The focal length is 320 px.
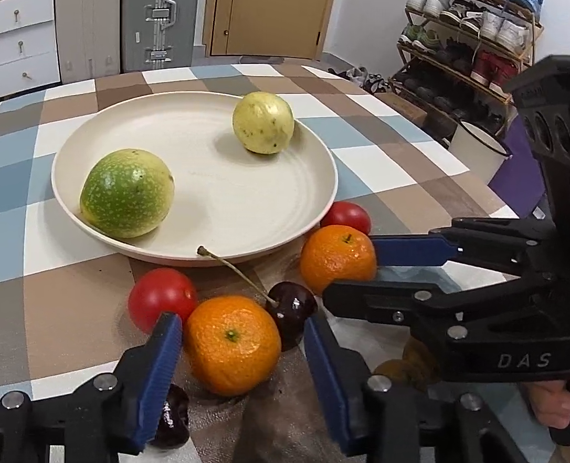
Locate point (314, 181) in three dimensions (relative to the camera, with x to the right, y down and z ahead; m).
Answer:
(0.025, -0.042, 0.270)

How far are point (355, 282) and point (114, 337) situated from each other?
134 millimetres

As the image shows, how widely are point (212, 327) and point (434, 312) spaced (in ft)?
0.310

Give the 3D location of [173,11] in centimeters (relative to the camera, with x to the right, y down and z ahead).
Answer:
(-57.7, -124.5, 142.5)

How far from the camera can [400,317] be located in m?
0.131

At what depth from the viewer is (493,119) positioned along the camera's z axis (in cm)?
141.5

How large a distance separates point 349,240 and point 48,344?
0.188 meters

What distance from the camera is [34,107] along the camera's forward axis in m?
0.312

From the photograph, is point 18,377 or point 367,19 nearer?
point 18,377

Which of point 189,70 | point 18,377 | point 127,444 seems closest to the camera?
point 127,444

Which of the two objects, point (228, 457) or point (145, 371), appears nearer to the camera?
point (145, 371)

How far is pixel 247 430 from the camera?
0.141m

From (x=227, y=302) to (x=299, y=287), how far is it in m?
0.040

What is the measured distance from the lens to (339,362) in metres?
0.090

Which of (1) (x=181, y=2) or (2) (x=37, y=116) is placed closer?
(2) (x=37, y=116)

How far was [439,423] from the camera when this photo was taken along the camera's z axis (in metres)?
0.065

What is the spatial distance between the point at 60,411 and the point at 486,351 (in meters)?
0.136

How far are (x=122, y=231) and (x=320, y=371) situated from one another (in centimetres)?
14.2

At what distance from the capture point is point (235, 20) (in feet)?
7.059

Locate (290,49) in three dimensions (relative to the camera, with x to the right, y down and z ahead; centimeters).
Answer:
(9.5, -164.5, 259.9)

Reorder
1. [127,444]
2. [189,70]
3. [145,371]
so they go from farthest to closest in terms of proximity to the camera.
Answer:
[189,70], [145,371], [127,444]

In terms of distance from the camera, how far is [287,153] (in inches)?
11.95

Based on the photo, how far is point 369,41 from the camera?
2310 mm
